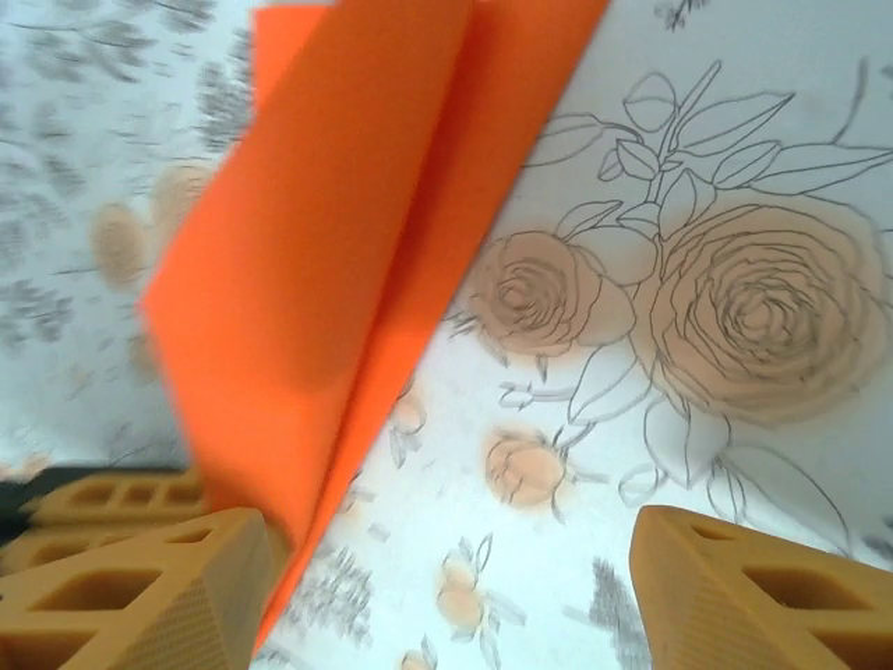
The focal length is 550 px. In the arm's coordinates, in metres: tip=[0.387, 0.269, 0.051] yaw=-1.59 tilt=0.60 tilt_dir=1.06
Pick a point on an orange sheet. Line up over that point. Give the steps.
Orange sheet: at (522, 49)
Spot straight below the gripper: (530, 461)
Error right in the image ≈ -0.001 m
Error up in the image ≈ 0.084 m
Image right, in the arm's axes = (cos(yaw), sin(yaw)) = (cos(-1.59), sin(-1.59)) = (-0.019, -1.000)
Image up, in the arm's axes = (-sin(yaw), cos(yaw)) = (1.000, -0.019)
Move = error right × image right + error up × image up = -0.001 × (-0.019, -1.000) + 0.084 × (1.000, -0.019) = (0.084, -0.001) m
New position = tip + move = (0.387, 0.269) + (0.084, -0.001) = (0.471, 0.268) m
Length of the move = √(0.084² + (-0.001)²) = 0.084 m
Lined up already (within 0.02 m)? 0.084 ≥ 0.02, so no
